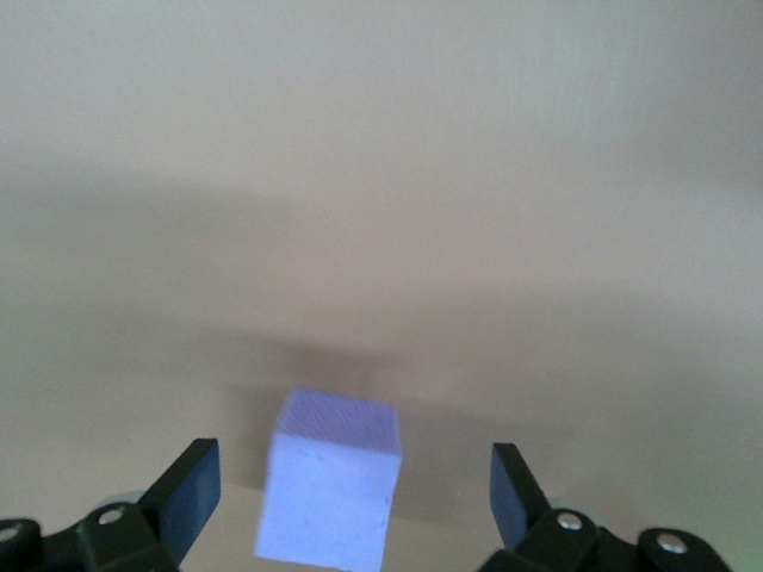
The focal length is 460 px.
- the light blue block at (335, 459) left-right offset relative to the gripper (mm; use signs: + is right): -10
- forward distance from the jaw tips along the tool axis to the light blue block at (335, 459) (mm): 22
